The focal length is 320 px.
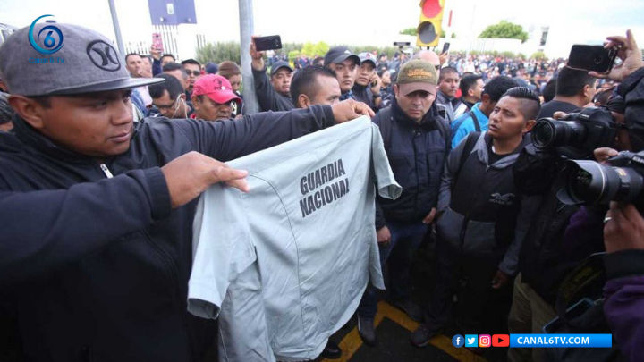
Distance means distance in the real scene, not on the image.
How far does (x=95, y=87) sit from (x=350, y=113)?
1.26m

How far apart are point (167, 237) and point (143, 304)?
0.88 feet

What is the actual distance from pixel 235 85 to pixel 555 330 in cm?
530

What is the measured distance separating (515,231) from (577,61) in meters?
1.32

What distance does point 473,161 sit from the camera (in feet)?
8.34

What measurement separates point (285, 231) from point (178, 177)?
24.1 inches

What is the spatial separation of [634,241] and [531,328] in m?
1.33

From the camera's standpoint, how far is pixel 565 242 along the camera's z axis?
175cm

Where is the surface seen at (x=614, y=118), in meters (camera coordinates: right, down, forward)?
(1.57, -0.34, 1.72)

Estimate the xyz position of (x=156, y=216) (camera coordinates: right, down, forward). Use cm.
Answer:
(-53, 12, 103)

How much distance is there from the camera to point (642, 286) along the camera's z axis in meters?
1.10

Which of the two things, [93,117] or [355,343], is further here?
[355,343]

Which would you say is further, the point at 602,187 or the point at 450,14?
the point at 450,14

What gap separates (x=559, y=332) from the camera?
5.22ft

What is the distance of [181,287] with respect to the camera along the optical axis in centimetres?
135

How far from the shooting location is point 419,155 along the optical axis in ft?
8.94

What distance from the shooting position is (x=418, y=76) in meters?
2.65

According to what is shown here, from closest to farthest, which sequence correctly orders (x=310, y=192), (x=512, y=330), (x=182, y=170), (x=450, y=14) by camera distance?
(x=182, y=170) < (x=310, y=192) < (x=512, y=330) < (x=450, y=14)

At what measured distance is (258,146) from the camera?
1795 millimetres

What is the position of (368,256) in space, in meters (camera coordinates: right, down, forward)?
(0.33, 0.52, 2.23)

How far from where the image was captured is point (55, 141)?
1117 millimetres

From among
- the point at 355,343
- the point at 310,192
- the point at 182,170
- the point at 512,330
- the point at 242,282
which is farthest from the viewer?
the point at 355,343

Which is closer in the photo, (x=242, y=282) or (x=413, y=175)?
(x=242, y=282)
